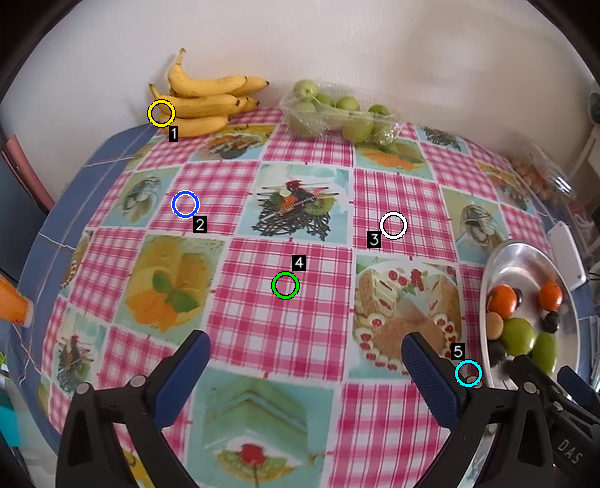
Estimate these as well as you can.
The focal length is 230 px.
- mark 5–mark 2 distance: 37.5 cm.
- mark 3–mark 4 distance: 13.8 cm.
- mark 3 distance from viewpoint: 24.2 cm.
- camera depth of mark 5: 16.2 cm.
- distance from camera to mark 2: 26.3 cm.
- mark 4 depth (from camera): 21.0 cm.
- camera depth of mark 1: 32.2 cm.
